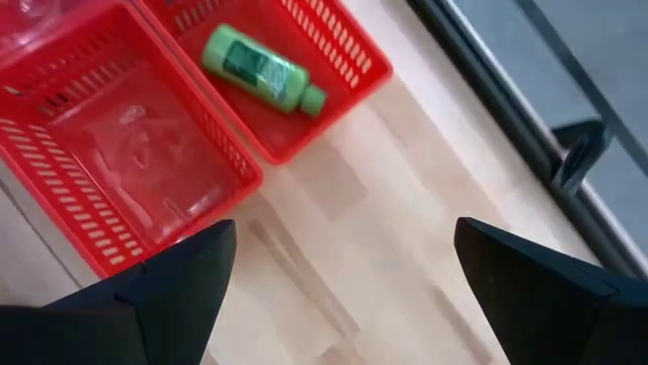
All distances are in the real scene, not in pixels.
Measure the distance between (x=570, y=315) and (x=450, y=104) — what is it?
0.266m

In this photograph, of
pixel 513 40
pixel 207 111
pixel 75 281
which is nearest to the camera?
pixel 207 111

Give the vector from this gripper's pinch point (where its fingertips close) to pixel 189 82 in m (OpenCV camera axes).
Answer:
(-0.094, -0.081, 0.099)

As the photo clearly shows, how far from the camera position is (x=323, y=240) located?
0.270m

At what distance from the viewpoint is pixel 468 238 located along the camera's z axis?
100 millimetres

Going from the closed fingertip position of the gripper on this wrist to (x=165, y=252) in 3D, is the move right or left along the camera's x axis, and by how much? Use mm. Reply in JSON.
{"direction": "left", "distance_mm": 49}

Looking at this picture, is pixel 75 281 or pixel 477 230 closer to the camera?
pixel 477 230

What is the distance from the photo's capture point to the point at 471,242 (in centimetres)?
9.8

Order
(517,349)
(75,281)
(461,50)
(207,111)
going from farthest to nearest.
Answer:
(461,50), (75,281), (207,111), (517,349)

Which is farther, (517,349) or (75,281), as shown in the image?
(75,281)

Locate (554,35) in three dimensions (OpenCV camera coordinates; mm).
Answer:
(955, -598, 1340)

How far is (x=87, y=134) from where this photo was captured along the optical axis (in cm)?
24.7

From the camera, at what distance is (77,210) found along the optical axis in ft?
0.667

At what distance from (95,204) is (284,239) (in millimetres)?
135

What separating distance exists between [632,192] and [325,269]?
1.597 meters

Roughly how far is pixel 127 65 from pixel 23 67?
0.063 meters

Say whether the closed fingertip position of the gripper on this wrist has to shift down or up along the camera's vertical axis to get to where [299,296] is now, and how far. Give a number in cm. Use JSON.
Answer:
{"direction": "down", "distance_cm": 7.3}

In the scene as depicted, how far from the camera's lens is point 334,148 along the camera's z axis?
0.280 metres

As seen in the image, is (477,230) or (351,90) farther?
(351,90)

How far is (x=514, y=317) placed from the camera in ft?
0.265

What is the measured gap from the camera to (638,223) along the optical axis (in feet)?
4.168

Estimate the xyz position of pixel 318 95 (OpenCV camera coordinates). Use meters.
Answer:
(-0.003, -0.066, 0.256)

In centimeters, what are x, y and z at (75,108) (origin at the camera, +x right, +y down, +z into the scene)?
(-18.7, -5.5, 24.7)

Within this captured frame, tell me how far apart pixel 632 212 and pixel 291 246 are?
1599 mm

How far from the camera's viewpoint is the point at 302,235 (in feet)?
0.879

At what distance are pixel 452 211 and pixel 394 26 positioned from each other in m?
0.175

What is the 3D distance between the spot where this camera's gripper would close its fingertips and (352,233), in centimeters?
16.8
